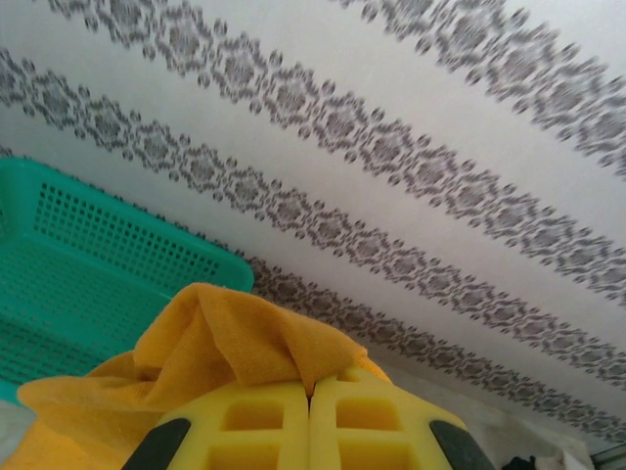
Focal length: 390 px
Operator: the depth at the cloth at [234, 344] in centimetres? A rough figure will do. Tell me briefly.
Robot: The cloth at [234, 344] sits about 8 centimeters away.
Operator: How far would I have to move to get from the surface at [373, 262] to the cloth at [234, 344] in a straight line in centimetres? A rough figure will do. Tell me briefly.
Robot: They're about 47 centimeters apart.
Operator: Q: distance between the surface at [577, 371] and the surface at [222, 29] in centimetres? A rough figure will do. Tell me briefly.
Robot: Straight line: 73 centimeters.
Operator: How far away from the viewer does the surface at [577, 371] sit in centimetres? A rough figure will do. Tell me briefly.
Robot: Approximately 63 centimeters.
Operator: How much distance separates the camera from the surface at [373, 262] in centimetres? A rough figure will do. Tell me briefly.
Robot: It's about 54 centimeters away.
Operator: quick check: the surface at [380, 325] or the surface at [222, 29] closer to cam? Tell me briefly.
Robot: The surface at [222, 29], I think.
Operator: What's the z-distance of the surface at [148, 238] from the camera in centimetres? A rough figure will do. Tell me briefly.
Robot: About 52 centimeters.
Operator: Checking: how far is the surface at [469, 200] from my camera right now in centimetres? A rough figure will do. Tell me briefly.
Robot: 46 centimeters from the camera.
